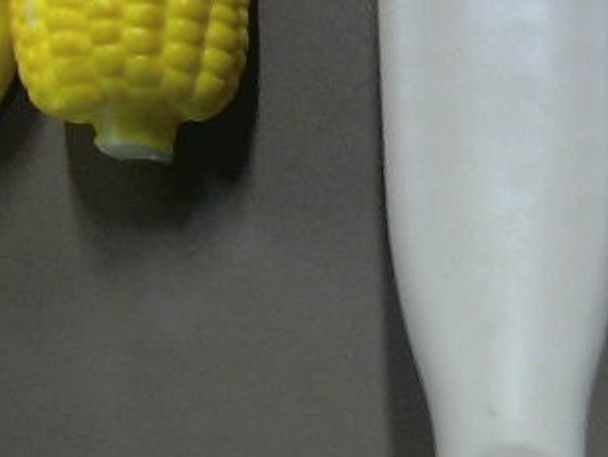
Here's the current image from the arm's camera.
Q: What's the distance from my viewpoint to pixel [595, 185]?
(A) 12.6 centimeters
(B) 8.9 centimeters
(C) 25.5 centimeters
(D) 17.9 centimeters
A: A
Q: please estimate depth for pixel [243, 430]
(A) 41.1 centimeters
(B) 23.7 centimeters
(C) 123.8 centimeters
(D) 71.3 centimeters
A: B
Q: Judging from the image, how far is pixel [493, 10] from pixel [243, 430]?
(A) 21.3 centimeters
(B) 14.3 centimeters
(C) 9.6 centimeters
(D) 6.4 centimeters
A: B
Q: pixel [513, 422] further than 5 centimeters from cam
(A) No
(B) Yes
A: B
